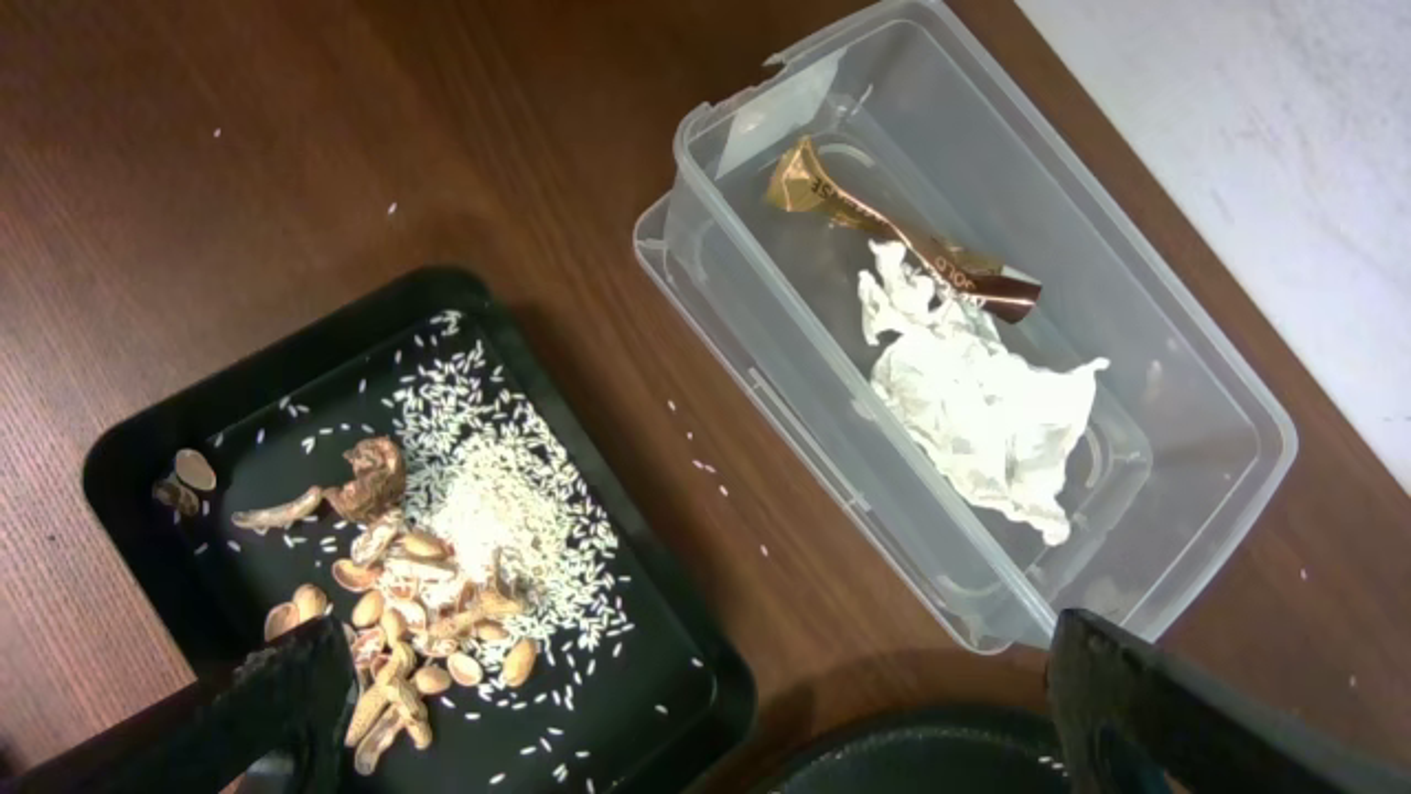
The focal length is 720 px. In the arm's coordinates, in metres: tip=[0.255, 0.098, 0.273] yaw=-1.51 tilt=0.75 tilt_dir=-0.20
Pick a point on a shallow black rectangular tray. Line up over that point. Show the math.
Shallow black rectangular tray: at (133, 464)
Spot straight below the gripper: (571, 609)
Gap right in the picture ≈ -0.198 m
Gap up in the picture ≈ 0.062 m
Picture right, in the arm's axes = (cos(yaw), sin(yaw)) = (cos(-1.51), sin(-1.51)) = (0.061, -0.998)
Picture up, in the arm's axes = (-sin(yaw), cos(yaw)) = (0.998, 0.061)
Move = gap right × picture right + gap up × picture up = -0.198 × (0.061, -0.998) + 0.062 × (0.998, 0.061) = (0.050, 0.201) m
Target = tip + move = (0.255, 0.098) + (0.050, 0.201) = (0.305, 0.299) m
Distance to move = √(0.050² + 0.201²) = 0.207 m
Already lined up (within 0.02 m)? 0.207 ≥ 0.02, so no
